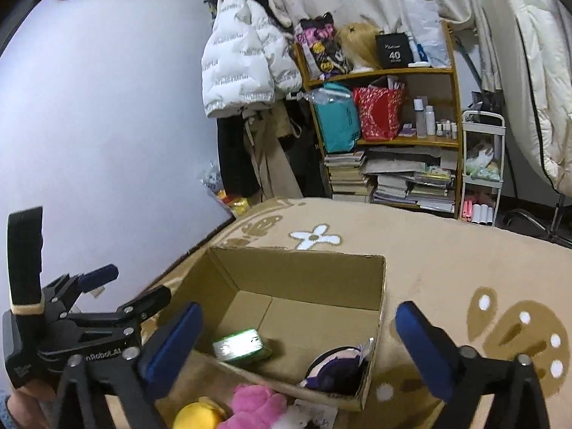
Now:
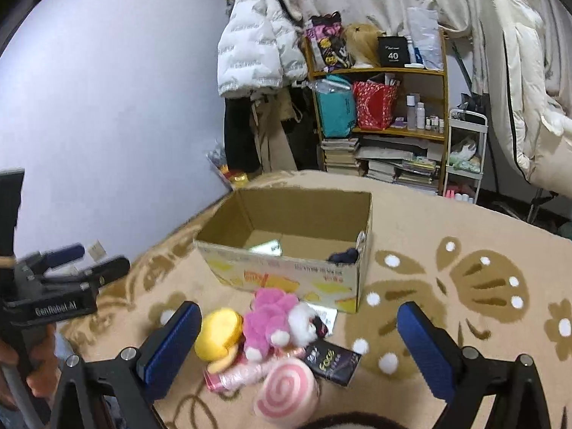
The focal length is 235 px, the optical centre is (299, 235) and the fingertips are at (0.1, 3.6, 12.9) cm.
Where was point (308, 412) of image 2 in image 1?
out of view
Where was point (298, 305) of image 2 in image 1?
[284, 413]
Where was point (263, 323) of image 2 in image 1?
out of view
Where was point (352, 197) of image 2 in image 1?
[360, 262]
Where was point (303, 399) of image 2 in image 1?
out of view
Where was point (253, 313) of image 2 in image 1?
[230, 421]
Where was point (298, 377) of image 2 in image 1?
out of view
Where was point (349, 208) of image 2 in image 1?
[356, 273]
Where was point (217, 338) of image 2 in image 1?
out of view
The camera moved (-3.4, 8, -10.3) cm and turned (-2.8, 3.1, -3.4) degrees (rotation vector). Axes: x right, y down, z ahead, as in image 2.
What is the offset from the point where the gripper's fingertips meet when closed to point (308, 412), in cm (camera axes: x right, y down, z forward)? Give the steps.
Match in image 1: out of view, so can't triangulate
Depth by eye ≈ 19.5 cm
Right of the camera ≈ 0.9 cm
Down from the camera ≈ 18.5 cm
Offset = (right, down, depth) - fingertips = (0.9, 18.5, 19.5) - (0.1, 3.6, 12.9) = (0.8, 14.9, 6.6) cm
Between the fingers? no
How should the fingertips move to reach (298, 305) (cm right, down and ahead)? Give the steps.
Match in image 1: (284, 413)
Lens distortion: too large to triangulate
Depth by eye ≈ 29.6 cm
Right of the camera ≈ -0.2 cm
Down from the camera ≈ 9.0 cm
Offset = (right, down, depth) - fingertips = (-0.2, 9.0, 29.6) - (0.1, 3.6, 12.9) = (-0.3, 5.4, 16.7) cm
Between the fingers? no
